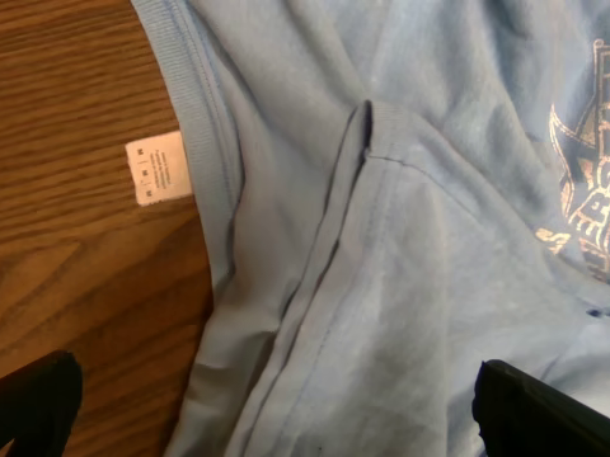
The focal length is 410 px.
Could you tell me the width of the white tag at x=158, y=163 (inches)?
About 0.9 in, judging by the image.
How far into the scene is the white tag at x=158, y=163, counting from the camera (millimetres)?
Its depth is about 166 mm.
